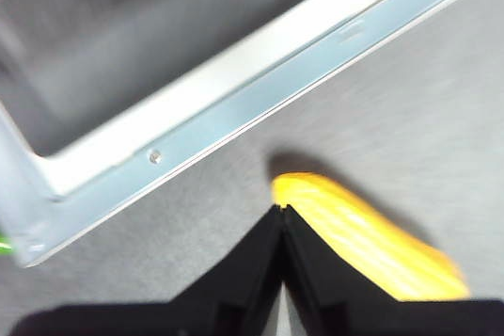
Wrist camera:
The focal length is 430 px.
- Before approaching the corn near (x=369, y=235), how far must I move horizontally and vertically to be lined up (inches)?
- Roughly 2 inches right and 3 inches down.
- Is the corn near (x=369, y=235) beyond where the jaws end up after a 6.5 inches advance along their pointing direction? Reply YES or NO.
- NO
